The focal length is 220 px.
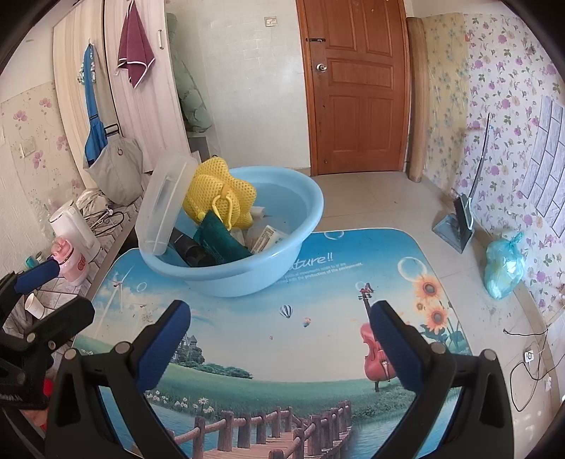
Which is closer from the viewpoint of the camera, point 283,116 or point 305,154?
point 283,116

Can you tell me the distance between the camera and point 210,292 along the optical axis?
249 millimetres

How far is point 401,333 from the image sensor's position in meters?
0.07

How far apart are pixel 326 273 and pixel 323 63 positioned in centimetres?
153.8

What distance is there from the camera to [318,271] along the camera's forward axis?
0.29 meters

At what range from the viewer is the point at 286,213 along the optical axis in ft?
1.10

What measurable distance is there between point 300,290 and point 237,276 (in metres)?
0.09

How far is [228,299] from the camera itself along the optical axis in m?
0.27

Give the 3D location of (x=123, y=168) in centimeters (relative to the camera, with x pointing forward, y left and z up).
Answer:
(72.9, 68.6, 30.5)

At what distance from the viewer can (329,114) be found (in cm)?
139.5

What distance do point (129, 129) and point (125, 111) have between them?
92 millimetres

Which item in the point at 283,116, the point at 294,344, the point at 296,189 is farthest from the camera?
the point at 283,116

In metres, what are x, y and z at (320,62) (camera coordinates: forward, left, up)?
(1.122, -0.284, 1.223)

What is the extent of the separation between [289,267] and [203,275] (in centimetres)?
12.2

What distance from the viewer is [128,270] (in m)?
0.34

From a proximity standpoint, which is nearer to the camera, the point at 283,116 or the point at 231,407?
the point at 231,407

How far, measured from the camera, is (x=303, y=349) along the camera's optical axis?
0.689ft

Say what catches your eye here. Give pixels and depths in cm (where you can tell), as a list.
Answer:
- knotted blue bag (503, 265)
- yellow mesh pouch (219, 194)
- maroon towel (136, 53)
- brown door (357, 85): 123.1 cm
